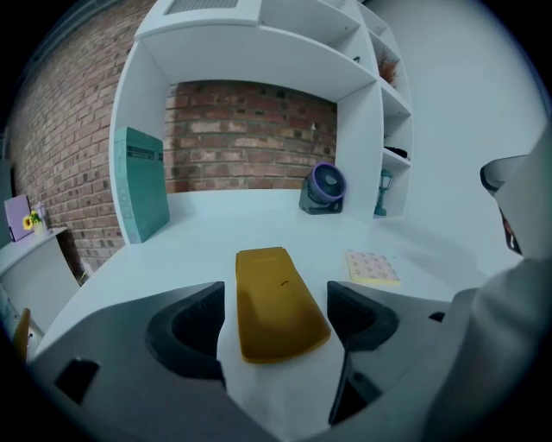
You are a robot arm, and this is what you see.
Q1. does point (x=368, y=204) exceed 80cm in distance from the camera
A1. no

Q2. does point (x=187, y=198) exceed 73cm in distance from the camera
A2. no

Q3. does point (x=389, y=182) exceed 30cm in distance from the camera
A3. yes

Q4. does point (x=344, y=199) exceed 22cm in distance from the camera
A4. yes

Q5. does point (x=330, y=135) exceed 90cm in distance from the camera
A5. no

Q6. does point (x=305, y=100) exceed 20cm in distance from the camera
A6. yes

